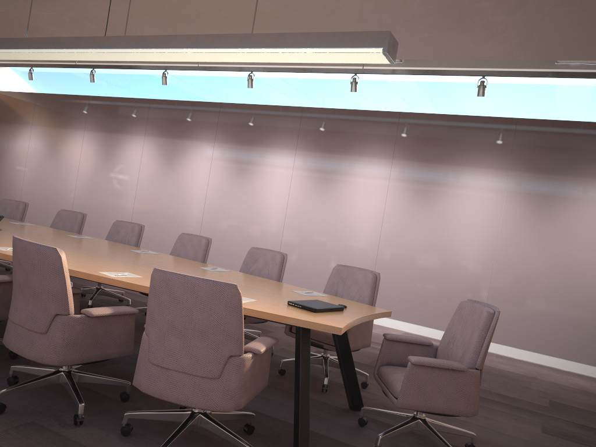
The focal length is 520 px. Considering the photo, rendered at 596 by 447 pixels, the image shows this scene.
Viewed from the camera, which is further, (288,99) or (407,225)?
(288,99)

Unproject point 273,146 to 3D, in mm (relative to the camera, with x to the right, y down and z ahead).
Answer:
(-394, -1229, 8227)

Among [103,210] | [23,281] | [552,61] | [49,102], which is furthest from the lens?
[49,102]

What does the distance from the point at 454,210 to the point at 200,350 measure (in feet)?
17.1

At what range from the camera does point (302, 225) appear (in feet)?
26.0

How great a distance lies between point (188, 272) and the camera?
159 inches

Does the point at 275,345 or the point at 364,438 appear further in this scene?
the point at 275,345

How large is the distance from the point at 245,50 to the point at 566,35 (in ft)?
8.53

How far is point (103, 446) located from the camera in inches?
103

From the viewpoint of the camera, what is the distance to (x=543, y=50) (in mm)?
4516

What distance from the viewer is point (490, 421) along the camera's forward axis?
12.9 ft

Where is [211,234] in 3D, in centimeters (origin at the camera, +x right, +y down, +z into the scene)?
(-145, 19, 864)

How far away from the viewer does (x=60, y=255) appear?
270 cm

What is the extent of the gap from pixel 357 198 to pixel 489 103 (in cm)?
224

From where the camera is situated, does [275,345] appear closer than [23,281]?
No

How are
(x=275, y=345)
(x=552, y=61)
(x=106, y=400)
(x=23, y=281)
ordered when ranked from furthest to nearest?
(x=552, y=61), (x=275, y=345), (x=106, y=400), (x=23, y=281)

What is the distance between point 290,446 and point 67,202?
8662 millimetres

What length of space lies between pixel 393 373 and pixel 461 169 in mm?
4371

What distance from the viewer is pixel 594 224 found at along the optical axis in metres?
6.23

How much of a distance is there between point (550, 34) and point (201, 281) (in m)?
3.55

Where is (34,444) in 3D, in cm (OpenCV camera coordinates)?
(-129, 108, 253)

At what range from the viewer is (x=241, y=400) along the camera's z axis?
2525 millimetres

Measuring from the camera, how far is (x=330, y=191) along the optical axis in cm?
775
